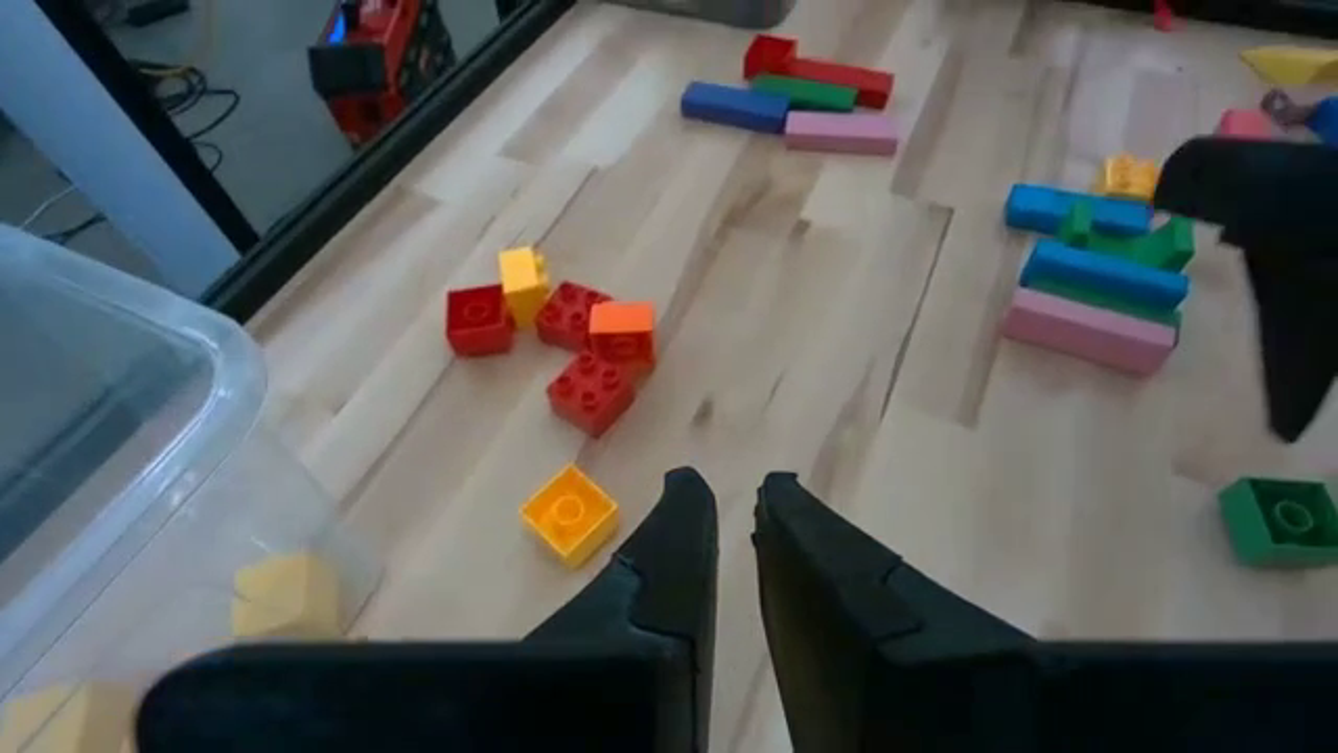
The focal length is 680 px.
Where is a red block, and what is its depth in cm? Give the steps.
Position in the image: (481, 327)
Edge pixels: (479, 287), (479, 354)
Size in the image = 354 - 287 = 67 px
Physical size ≈ 3.9 cm
Distance from the camera = focal length × physical size / size in the image = 680 × 3.9 / 67 = 39.6 cm
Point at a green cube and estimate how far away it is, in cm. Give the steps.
Position in the image: (1280, 513)
Edge pixels: (1278, 480), (1278, 565)
Size in the image = 565 - 480 = 85 px
Physical size ≈ 3.6 cm
Distance from the camera = focal length × physical size / size in the image = 680 × 3.6 / 85 = 28.8 cm
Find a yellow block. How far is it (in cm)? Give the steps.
Position in the image: (523, 268)
Edge pixels: (517, 247), (534, 321)
Size in the image = √((534 - 517)² + (321 - 247)²) = 76 px
Physical size ≈ 4.2 cm
Distance from the camera = focal length × physical size / size in the image = 680 × 4.2 / 76 = 37.6 cm
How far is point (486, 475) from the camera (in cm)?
33.5
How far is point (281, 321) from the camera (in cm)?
40.1
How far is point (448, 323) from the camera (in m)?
0.362
